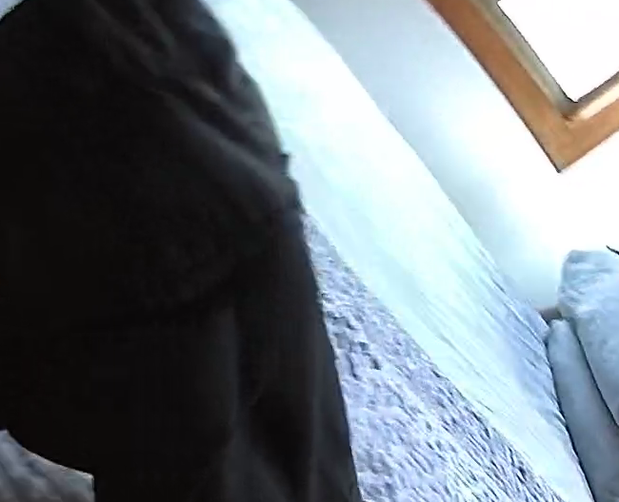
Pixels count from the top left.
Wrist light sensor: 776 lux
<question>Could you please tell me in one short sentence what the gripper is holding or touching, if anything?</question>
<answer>No gripper can be made out in the photo, so I can't see it holding or touching anything.</answer>
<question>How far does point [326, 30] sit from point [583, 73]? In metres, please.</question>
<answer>1.07m</answer>
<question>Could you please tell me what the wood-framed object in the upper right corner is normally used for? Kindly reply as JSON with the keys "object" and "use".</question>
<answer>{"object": "window", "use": "letting in daylight"}</answer>
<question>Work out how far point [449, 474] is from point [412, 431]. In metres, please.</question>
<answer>0.07m</answer>
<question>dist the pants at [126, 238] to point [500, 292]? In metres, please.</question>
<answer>1.58m</answer>
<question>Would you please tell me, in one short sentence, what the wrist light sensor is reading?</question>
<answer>The wrist light sensor reads 776 lux.</answer>
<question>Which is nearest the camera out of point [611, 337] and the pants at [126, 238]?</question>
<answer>The pants at [126, 238]</answer>
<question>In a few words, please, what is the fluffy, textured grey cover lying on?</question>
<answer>On the bed</answer>
